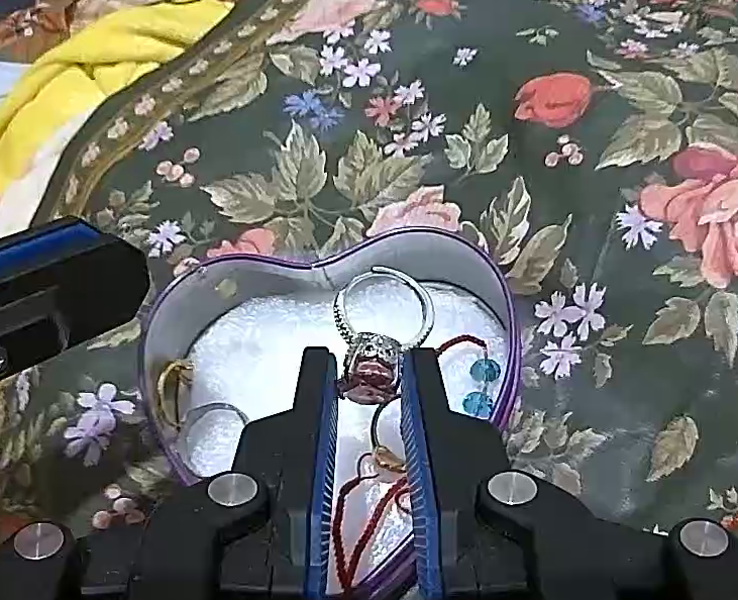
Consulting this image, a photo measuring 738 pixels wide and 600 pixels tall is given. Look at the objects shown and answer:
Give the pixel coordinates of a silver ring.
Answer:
(373, 356)

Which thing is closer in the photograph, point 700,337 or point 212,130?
point 700,337

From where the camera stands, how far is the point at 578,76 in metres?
0.208

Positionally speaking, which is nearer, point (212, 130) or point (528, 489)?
point (528, 489)

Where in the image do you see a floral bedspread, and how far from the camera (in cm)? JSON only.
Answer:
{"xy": [732, 113], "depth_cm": 18.9}

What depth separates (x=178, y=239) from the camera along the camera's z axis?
216 millimetres

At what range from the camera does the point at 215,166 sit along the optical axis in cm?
23.4

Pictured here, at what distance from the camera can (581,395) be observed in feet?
0.568

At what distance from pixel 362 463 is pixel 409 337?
0.128 feet

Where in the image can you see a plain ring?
(216, 418)

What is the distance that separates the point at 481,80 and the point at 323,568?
20.4 cm

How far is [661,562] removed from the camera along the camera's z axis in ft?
0.229

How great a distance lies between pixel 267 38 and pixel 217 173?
9.3 cm

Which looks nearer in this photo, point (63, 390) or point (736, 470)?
point (736, 470)

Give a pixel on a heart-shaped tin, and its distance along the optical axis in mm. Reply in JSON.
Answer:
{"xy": [504, 330], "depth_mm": 159}

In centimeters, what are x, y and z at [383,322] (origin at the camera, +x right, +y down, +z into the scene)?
(0.4, 0.6, 17.1)

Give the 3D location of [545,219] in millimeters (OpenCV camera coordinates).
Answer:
(57, -25, 194)

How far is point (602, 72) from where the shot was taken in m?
0.208

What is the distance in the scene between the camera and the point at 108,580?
0.068m

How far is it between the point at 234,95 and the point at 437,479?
0.213 meters

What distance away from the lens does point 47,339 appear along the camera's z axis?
10.1 cm
